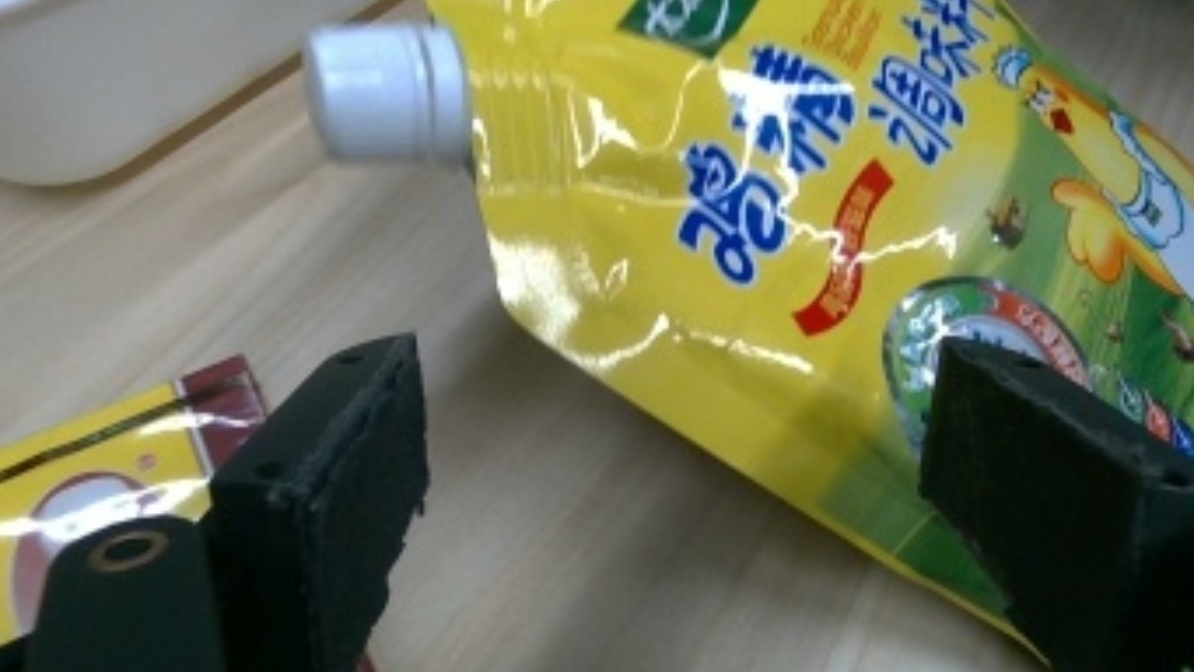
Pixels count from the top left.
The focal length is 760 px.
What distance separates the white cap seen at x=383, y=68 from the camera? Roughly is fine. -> Approx. 11cm.
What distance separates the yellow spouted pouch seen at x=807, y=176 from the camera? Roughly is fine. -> Approx. 14cm.
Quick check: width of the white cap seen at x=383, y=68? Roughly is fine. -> Approx. 2cm.
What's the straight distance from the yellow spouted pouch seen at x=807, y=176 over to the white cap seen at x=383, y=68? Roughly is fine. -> Approx. 7cm.
